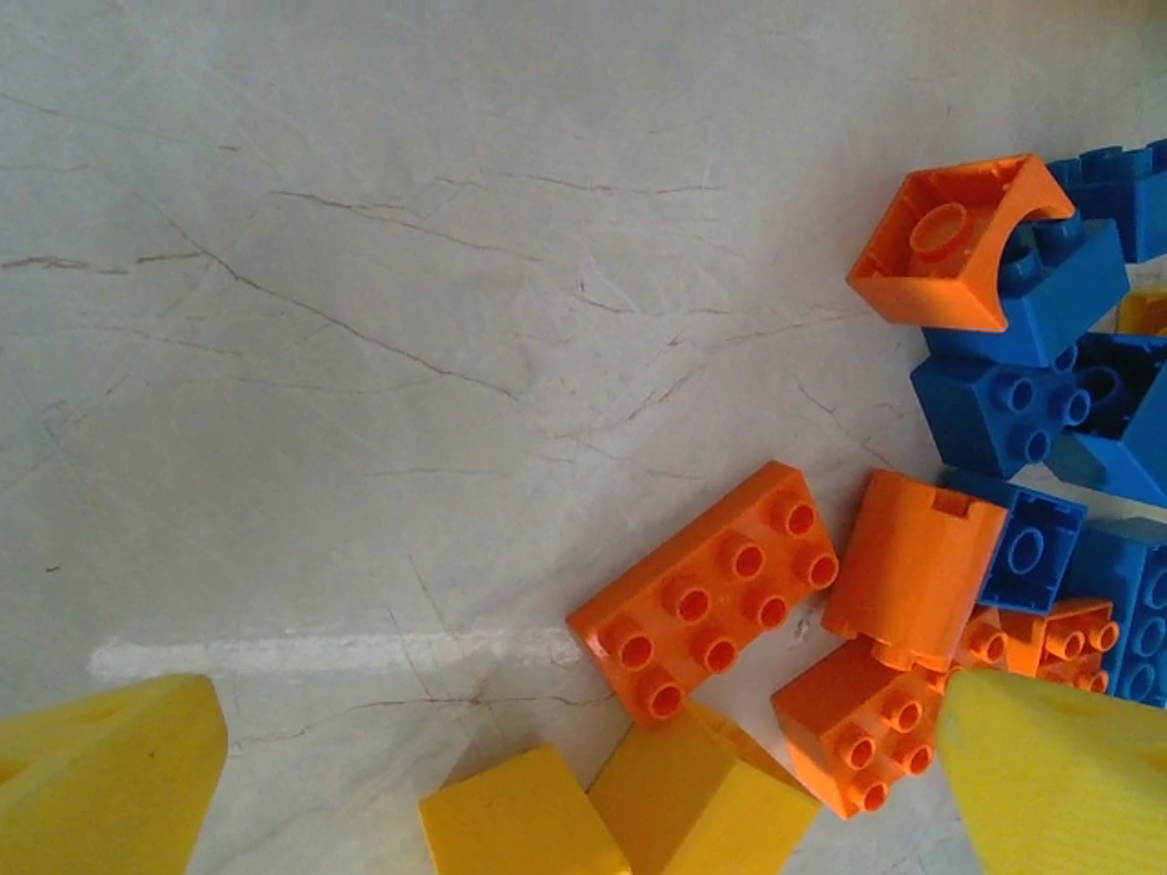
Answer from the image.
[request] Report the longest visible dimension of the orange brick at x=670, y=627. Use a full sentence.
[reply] End to end, the orange brick at x=670, y=627 spans about 6.0 cm.
